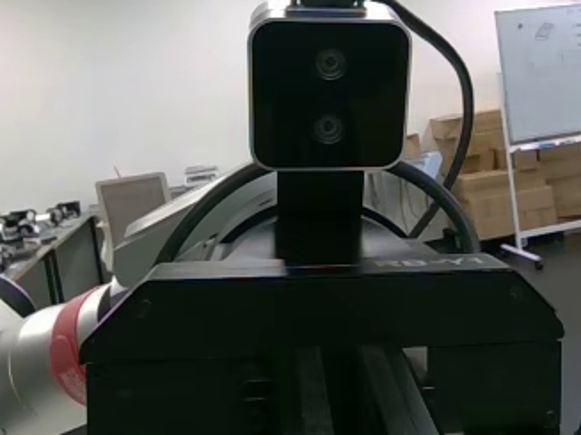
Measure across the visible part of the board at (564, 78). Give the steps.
Physical size ≈ 88.2 cm
Opposite edges: (556, 6), (571, 133)
Size in the image = √((571 - 556)² + (133 - 6)²) = 128 px
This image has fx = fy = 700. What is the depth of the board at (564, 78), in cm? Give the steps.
Depth = focal length × physical size / size in the image = 700 × 88.2 / 128 = 482.3 cm
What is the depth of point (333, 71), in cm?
17.6
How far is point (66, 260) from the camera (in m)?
4.296
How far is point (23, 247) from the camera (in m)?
3.332
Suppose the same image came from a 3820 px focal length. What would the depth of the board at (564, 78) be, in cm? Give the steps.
Depth = focal length × physical size / size in the image = 3820 × 88.2 / 128 = 2632.2 cm
